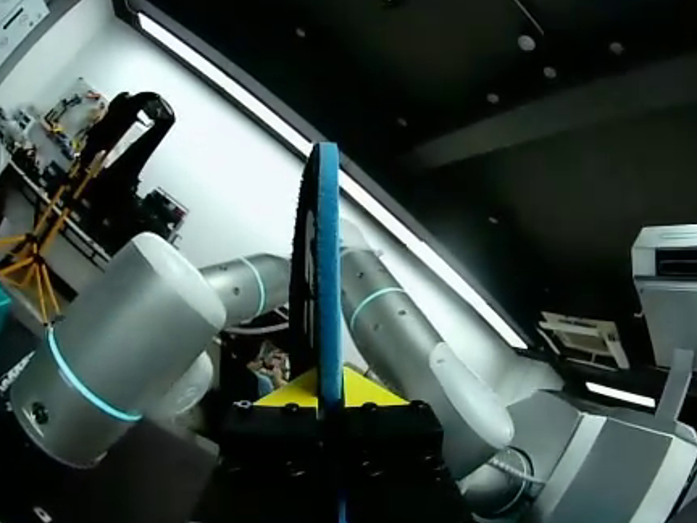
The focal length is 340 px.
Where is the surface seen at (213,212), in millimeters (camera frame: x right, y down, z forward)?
(-1213, -434, 2885)

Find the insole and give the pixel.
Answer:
[326,263]

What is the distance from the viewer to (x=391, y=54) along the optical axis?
2.386 m

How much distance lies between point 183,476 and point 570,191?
305.9cm

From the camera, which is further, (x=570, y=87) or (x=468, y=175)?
(x=468, y=175)

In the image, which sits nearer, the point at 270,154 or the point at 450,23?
the point at 450,23

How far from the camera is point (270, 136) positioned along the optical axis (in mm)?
3110

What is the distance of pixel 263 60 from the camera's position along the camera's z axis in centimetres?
260.9

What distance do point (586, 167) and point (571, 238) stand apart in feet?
3.086

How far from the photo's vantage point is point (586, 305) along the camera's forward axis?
9.559 ft

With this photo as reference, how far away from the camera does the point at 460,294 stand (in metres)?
3.907

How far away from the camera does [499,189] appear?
9.880 feet

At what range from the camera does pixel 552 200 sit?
2625 millimetres

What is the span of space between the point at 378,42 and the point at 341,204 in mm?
1613

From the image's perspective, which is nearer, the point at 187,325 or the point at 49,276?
the point at 187,325

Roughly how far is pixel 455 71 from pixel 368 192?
4.550 ft

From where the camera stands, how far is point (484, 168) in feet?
9.582

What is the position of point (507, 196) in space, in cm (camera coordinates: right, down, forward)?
(154.5, -61.0, 301.0)
